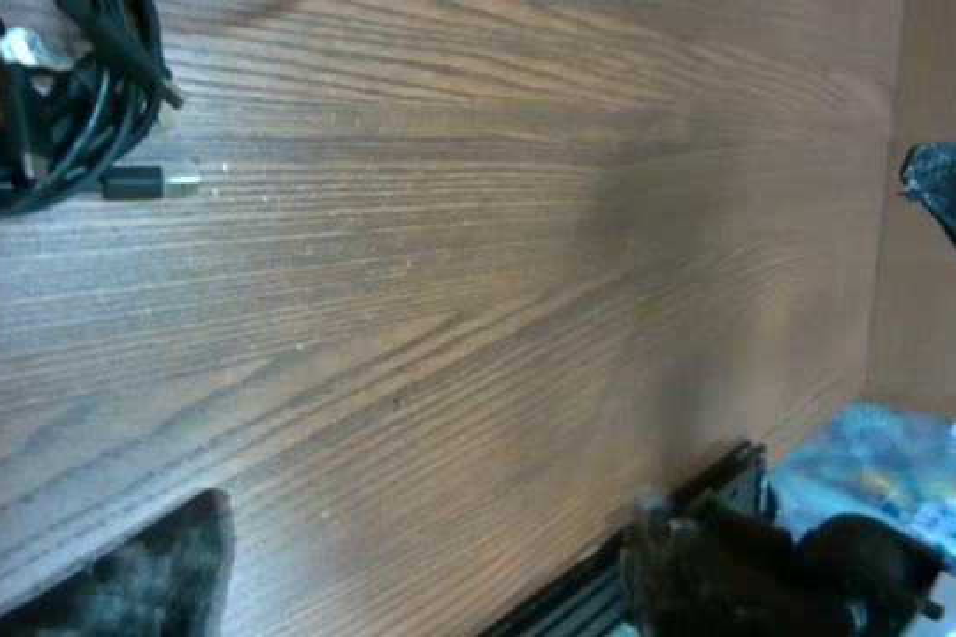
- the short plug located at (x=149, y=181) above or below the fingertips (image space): above
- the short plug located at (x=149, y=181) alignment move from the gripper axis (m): left 0.10, up 0.03
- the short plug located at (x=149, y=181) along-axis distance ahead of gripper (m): 0.13
